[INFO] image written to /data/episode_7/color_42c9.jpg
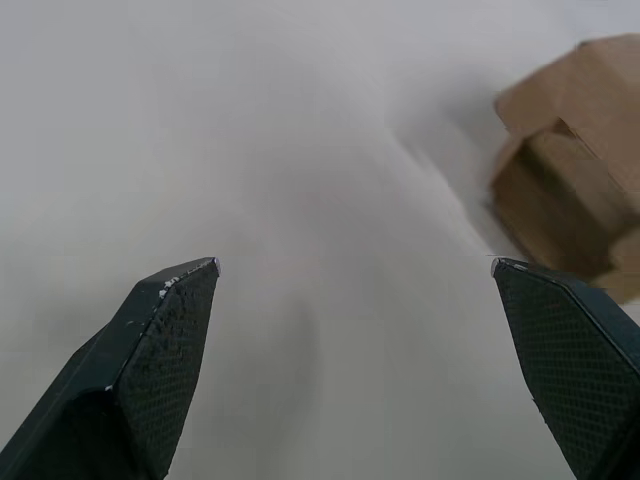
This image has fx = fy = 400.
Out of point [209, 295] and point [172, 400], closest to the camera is point [172, 400].
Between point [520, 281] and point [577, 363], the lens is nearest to point [577, 363].
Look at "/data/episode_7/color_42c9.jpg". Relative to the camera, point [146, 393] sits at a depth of 6 centimeters.
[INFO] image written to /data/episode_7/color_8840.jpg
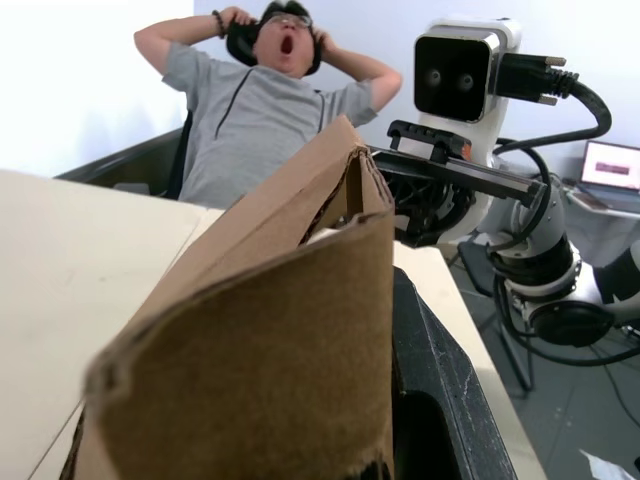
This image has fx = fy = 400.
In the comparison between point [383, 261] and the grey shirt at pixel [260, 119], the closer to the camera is point [383, 261].
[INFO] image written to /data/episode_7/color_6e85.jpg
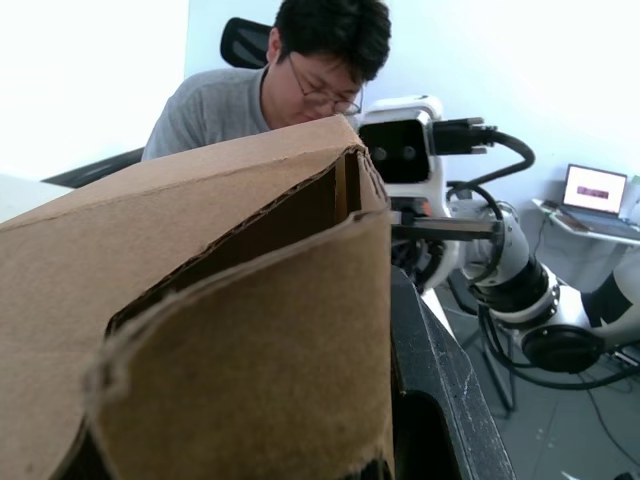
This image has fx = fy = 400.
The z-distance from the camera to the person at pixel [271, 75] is 76 centimeters.
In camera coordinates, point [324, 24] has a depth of 65 centimeters.
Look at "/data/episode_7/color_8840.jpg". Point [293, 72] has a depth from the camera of 101 centimeters.
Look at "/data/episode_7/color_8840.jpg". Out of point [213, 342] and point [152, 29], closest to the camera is point [213, 342].
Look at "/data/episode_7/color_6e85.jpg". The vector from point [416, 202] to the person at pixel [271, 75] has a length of 64 centimeters.
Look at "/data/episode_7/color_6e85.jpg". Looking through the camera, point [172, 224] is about 7 centimeters away.
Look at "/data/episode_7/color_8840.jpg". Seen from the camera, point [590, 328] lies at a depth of 34 centimeters.
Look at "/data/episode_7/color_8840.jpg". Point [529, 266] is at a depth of 33 centimeters.
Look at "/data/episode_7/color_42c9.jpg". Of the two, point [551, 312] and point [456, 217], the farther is point [456, 217].
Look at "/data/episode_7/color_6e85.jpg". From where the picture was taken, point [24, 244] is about 8 centimeters away.
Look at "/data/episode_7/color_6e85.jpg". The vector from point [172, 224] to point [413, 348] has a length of 5 centimeters.
